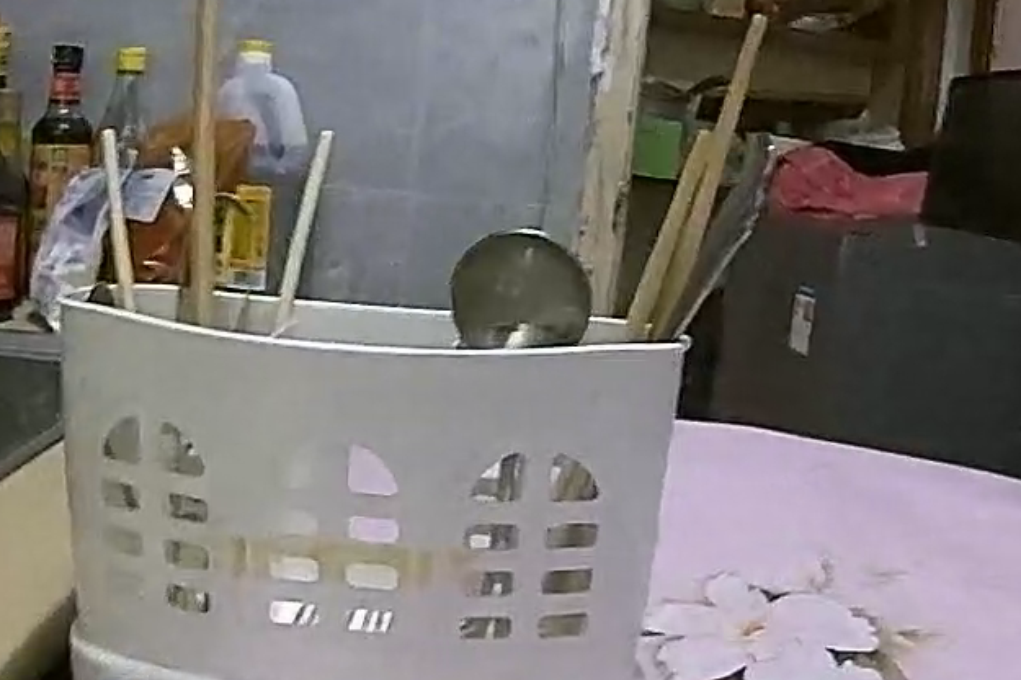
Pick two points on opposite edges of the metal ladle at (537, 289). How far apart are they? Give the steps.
Physical span ≈ 4.3 cm
Edges: (450, 289), (592, 289)
Apparent span = 592 − 450 = 142 px
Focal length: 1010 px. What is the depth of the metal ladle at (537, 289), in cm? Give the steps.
Depth = focal length × physical span / apparent span = 1010 × 4.3 / 142 = 30.6 cm
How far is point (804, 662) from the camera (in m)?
0.368
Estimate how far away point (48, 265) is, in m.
0.755
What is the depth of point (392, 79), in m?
0.910
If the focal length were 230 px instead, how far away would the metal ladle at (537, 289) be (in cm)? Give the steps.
Depth = focal length × physical span / apparent span = 230 × 4.3 / 142 = 7.0 cm
